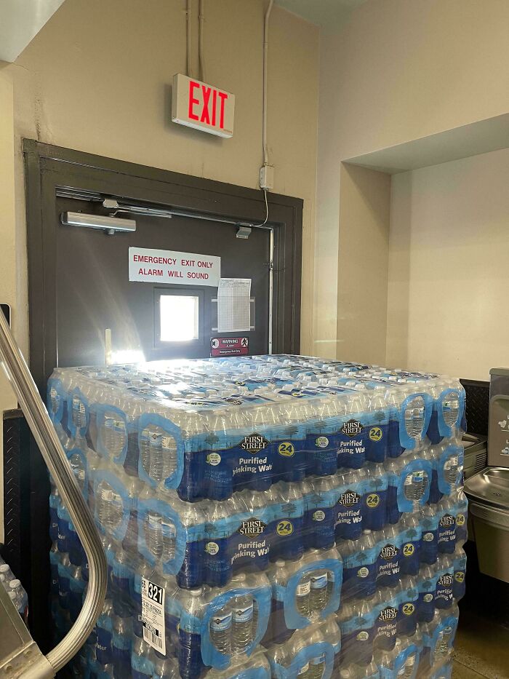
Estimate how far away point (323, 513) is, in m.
1.522
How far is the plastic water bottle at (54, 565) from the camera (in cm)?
203.1
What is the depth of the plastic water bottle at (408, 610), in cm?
177.1
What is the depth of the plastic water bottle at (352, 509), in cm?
160.0
